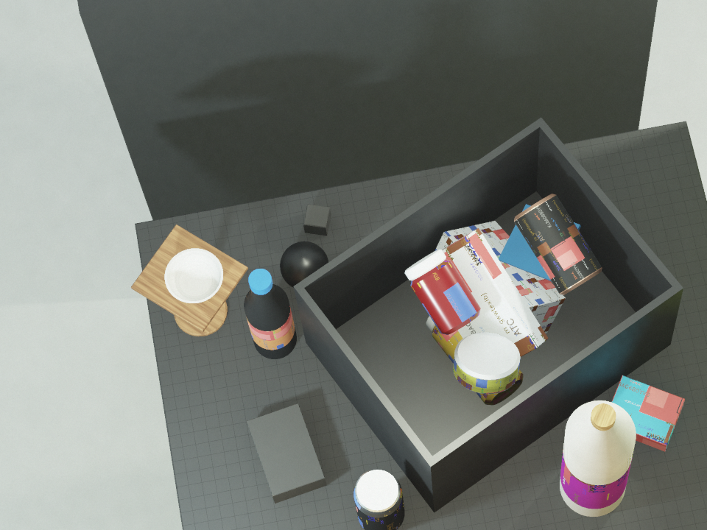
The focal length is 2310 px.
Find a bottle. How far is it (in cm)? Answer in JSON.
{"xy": [269, 316], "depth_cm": 303.5}
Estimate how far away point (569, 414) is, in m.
3.114
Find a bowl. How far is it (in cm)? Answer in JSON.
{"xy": [194, 275], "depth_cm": 307.7}
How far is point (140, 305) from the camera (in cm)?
412.9
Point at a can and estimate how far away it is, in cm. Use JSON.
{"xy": [557, 244], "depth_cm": 302.0}
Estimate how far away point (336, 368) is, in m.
3.074
